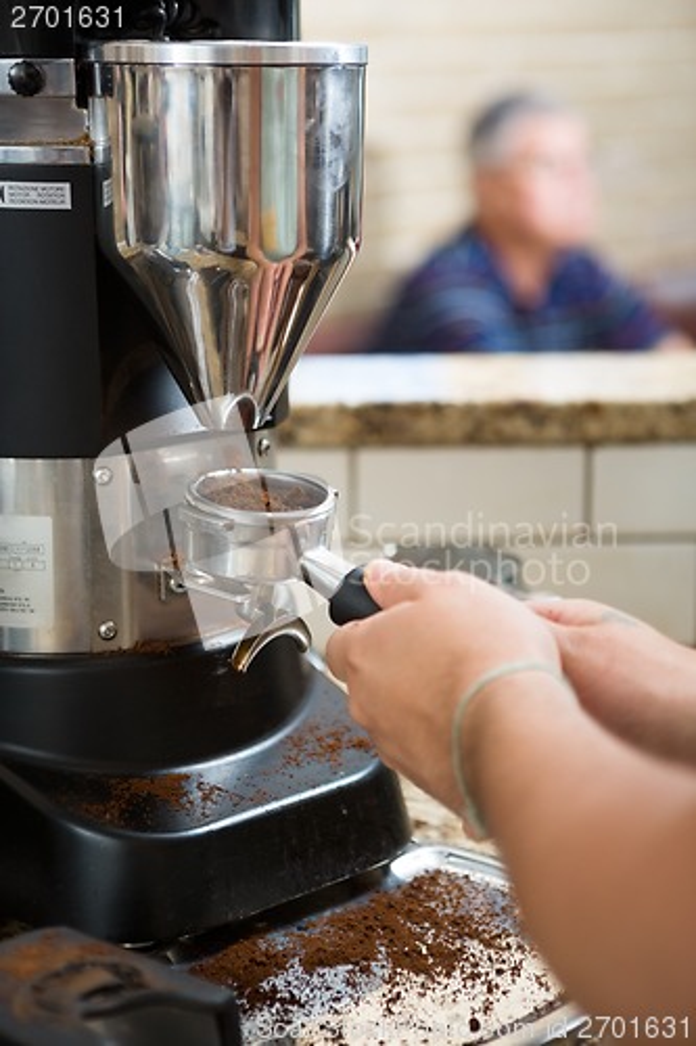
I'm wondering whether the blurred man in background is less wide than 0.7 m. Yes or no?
Yes

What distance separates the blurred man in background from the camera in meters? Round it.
Around 4.9 m

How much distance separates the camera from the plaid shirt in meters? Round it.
Around 4.8 m

